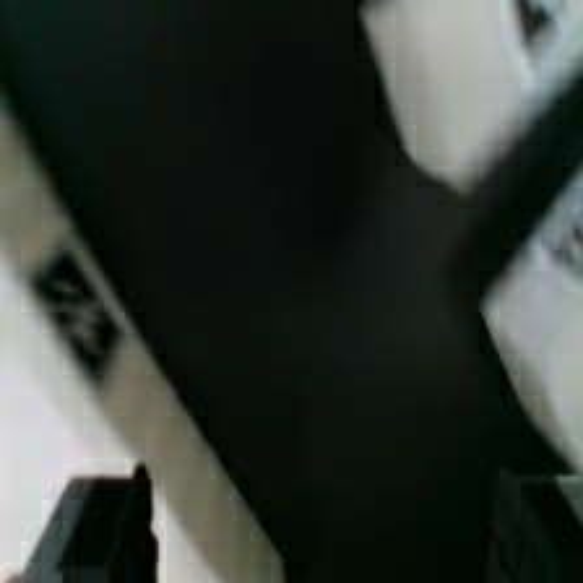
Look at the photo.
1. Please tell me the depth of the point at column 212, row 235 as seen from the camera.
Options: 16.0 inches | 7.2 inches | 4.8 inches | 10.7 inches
4.8 inches
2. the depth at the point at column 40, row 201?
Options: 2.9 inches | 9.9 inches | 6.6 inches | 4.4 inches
4.4 inches
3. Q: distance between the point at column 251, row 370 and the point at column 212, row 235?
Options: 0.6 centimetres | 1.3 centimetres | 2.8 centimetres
2.8 centimetres
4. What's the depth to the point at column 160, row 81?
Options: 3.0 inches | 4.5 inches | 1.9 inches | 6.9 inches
4.5 inches
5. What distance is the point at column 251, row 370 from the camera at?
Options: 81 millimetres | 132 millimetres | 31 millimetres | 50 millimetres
132 millimetres
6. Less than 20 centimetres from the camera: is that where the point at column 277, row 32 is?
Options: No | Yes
Yes
